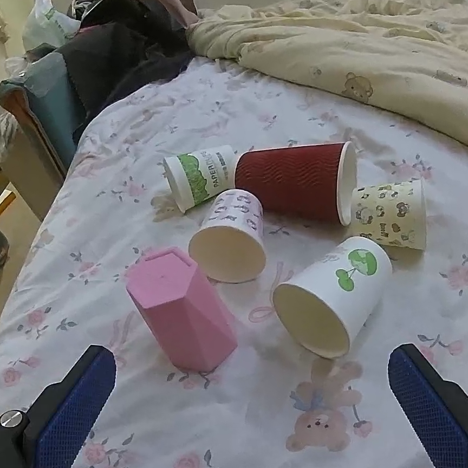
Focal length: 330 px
1. After releasing the pink hexagonal cup near (x=173, y=294), which way in the camera image should the wrist move to get to the dark red ribbed cup near (x=308, y=182), left or right?
Right
2. Told to pick the object farther right in the photo, which should the robot choose: the pink hexagonal cup near (x=173, y=294) or the dark red ribbed cup near (x=308, y=182)?
The dark red ribbed cup
3. A curtain is raised over the photo from its bottom edge. Which of the yellow bear-print cup near (x=387, y=212) or the pink hexagonal cup near (x=173, y=294) gets covered first?
The pink hexagonal cup
4. Could the gripper sweep through the whole left half of the photo and hit the yellow bear-print cup near (x=387, y=212)?
No
